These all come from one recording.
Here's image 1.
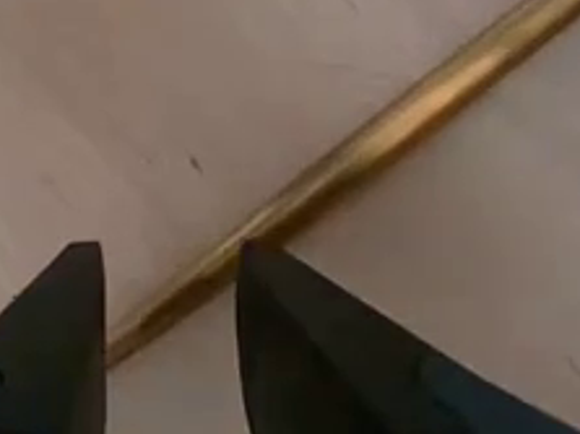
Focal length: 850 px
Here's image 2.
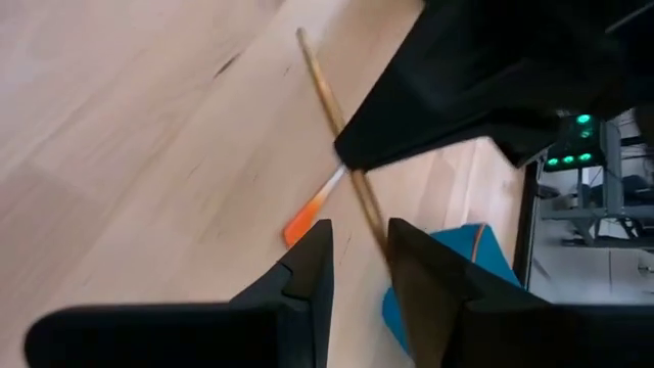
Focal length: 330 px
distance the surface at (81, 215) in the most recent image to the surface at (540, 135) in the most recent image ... 22.0 centimetres
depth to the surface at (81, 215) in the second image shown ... 17.5 centimetres
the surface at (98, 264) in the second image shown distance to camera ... 17.7 centimetres
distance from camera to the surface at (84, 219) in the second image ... 17.5 centimetres
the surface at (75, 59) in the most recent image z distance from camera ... 18.2 centimetres
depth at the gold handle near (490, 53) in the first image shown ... 12.8 centimetres
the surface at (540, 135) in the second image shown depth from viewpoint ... 12.8 centimetres
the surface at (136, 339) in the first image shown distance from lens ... 13.3 centimetres
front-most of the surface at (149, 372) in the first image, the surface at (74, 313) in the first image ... The surface at (74, 313) in the first image
